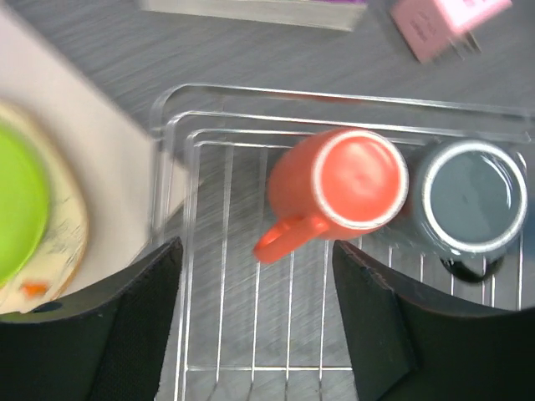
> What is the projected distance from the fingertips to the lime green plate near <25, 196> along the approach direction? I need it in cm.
About 9.4 cm, forward only.
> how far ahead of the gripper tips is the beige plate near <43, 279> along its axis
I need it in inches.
That'd be 1.8 in.
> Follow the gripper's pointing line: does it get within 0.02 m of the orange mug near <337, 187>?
no
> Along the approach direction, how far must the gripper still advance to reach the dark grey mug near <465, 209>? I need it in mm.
About 49 mm, forward only.
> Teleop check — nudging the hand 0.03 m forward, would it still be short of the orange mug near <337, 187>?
yes
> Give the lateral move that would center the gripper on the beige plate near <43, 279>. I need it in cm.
18.6 cm to the left.
